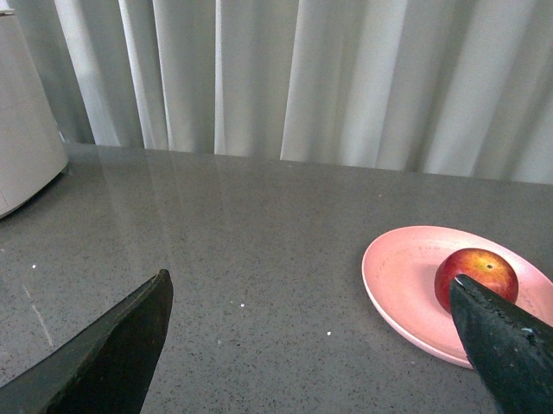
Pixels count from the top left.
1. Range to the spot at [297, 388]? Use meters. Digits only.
0.318
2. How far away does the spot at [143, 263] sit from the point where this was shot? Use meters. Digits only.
0.470
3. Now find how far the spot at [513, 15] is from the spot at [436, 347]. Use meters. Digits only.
0.539
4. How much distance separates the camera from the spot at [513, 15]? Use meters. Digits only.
0.548
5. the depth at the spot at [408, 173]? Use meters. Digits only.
0.728
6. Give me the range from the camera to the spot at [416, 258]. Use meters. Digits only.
0.479
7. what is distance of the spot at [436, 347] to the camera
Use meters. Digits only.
0.355
